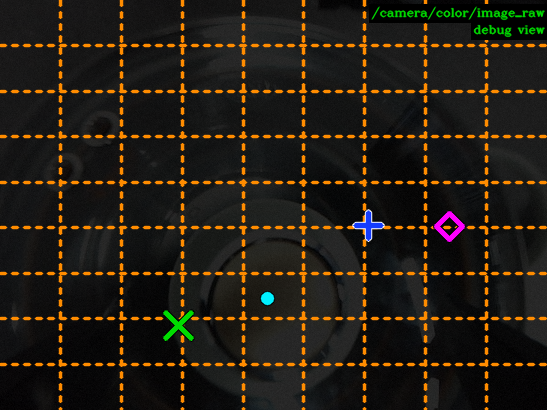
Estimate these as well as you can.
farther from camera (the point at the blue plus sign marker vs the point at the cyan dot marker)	The point at the blue plus sign marker
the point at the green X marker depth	151 millimetres
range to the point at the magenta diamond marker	211 millimetres
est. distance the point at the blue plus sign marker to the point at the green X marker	157 millimetres
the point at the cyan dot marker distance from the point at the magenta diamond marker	126 millimetres
